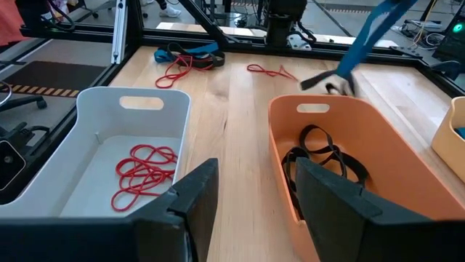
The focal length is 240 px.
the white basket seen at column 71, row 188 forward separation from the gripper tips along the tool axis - 13.2cm.
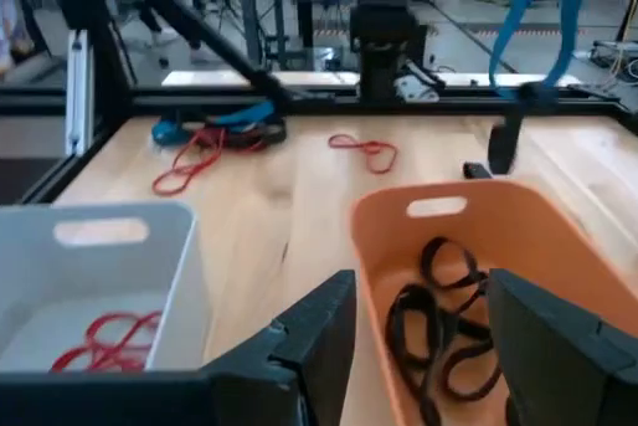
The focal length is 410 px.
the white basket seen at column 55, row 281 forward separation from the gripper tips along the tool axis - 15.4cm.
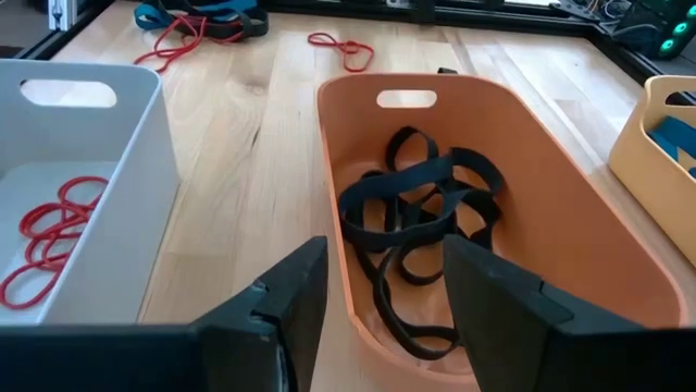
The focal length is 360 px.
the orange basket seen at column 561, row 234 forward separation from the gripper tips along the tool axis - 9.3cm.
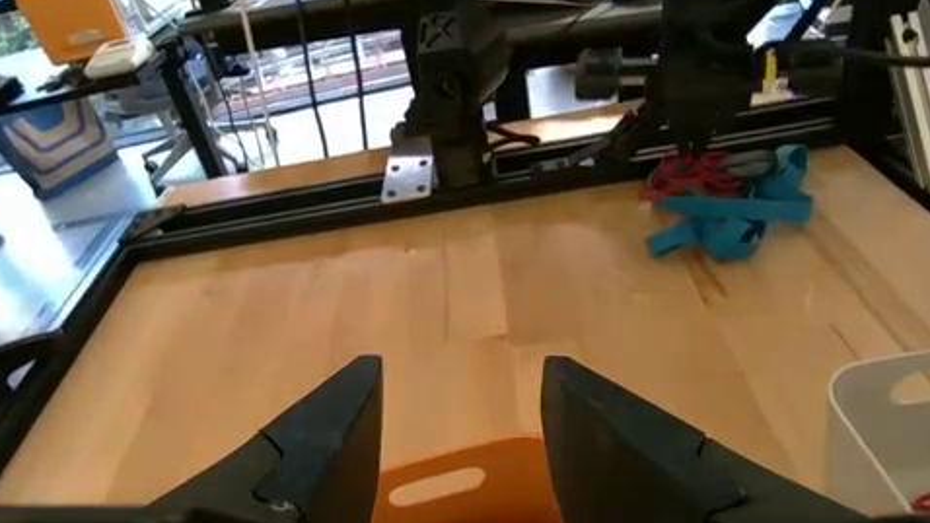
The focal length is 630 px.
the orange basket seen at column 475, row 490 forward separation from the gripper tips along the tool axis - 15.0cm.
